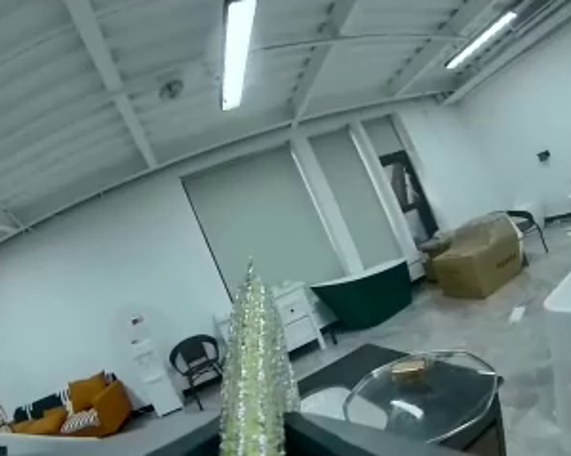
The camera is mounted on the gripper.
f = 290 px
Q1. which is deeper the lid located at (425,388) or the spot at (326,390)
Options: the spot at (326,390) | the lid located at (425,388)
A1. the spot at (326,390)

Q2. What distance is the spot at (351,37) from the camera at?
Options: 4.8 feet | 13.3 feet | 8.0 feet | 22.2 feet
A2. 8.0 feet

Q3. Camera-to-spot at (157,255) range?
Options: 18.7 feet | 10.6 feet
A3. 10.6 feet

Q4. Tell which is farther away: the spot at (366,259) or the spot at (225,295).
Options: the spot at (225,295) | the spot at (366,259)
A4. the spot at (366,259)

